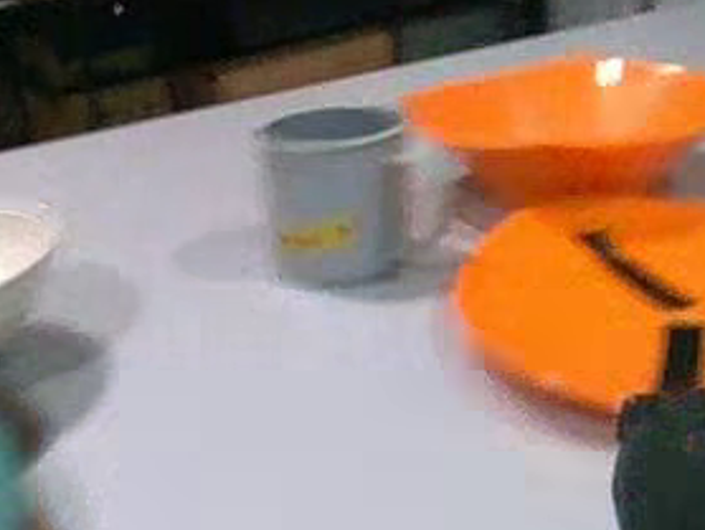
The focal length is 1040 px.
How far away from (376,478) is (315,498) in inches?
0.95

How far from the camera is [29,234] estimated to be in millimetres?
475

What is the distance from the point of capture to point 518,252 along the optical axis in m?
0.515

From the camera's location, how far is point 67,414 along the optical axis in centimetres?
42.4

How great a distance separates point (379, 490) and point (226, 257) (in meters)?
0.231

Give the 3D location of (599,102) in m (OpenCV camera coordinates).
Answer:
(0.148, -0.098, 0.670)

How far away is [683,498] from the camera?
9.1 cm

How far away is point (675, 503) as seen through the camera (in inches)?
3.63

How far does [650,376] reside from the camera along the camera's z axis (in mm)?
415

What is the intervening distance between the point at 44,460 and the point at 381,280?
20.1cm

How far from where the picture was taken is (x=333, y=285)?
1.720 feet

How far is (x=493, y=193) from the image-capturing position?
1.935ft

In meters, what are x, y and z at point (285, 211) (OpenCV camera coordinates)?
(-0.034, -0.026, 0.515)

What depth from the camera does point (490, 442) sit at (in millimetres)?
387

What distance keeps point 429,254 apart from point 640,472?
451 millimetres

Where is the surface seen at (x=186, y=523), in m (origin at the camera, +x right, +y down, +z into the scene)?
(-0.058, 0.090, 0.352)
